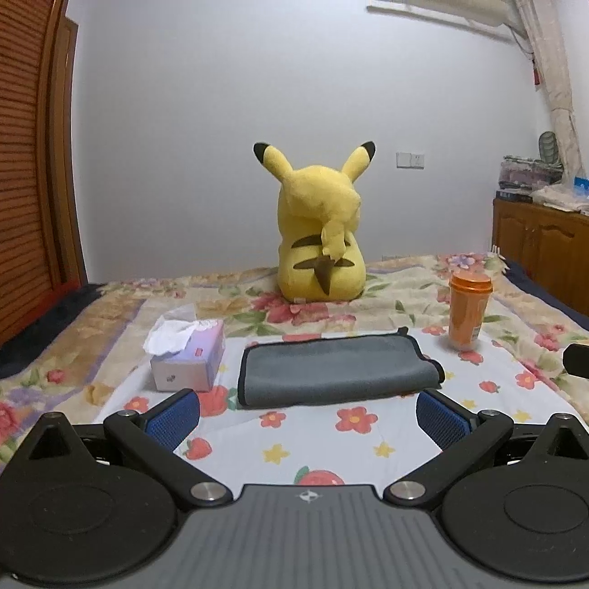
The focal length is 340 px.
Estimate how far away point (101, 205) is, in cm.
164.2
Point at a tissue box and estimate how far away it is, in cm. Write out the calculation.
Location: (192, 367)
Opposite edges: (186, 347), (205, 390)
Span in the image = √((205 − 186)² + (390 − 347)²) = 47 px
True span ≈ 7.1 cm
Distance = focal length × true span ÷ span in the image = 340 × 7.1 ÷ 47 = 51.4 cm
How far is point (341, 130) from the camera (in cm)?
166.4
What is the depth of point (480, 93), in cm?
159.3
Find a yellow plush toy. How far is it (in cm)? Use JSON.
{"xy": [318, 205], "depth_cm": 78.8}
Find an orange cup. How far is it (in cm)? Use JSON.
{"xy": [471, 289], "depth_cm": 53.6}
